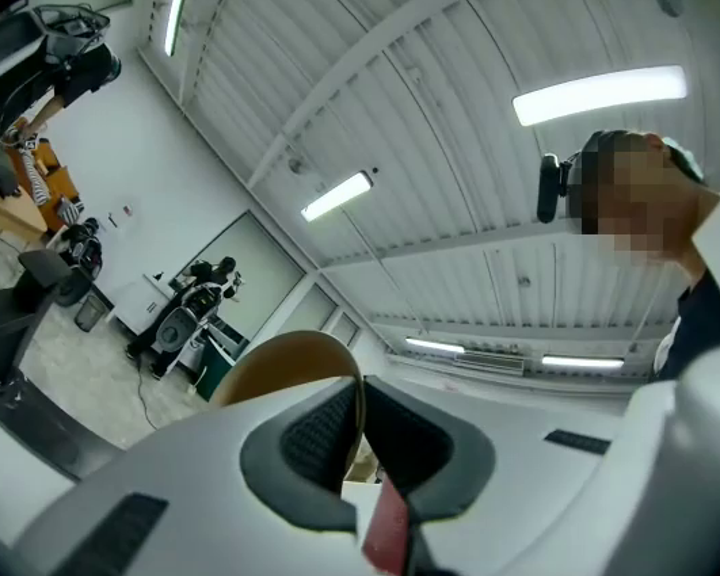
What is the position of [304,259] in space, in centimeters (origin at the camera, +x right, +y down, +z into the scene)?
(-108.4, -55.4, 388.8)

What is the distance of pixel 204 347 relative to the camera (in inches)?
92.08

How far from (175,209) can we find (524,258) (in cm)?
455.7

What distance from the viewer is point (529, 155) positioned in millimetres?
1144

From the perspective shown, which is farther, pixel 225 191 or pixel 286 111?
pixel 225 191

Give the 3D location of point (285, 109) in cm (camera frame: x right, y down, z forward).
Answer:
(-81.4, -197.9, 172.8)

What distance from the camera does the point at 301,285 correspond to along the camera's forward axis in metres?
3.81

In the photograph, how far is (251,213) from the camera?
3.18m

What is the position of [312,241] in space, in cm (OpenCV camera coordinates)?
(-85.5, -83.3, 358.2)

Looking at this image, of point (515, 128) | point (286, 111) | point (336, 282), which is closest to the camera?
point (515, 128)

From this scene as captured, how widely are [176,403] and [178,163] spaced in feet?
10.84

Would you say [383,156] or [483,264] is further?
[483,264]

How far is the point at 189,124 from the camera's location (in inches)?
84.33

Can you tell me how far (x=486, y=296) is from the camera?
8.359ft

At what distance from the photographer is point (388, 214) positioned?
233.9 centimetres

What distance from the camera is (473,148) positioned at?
1.34m

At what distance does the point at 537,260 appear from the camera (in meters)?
1.77

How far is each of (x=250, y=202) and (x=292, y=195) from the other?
36.39 inches

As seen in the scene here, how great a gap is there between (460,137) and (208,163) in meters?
3.58

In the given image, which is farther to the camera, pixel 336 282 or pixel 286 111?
pixel 336 282

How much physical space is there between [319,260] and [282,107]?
100.33 inches

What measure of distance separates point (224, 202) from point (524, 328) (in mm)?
5049

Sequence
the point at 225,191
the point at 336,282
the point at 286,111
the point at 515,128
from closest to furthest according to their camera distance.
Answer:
1. the point at 515,128
2. the point at 286,111
3. the point at 225,191
4. the point at 336,282
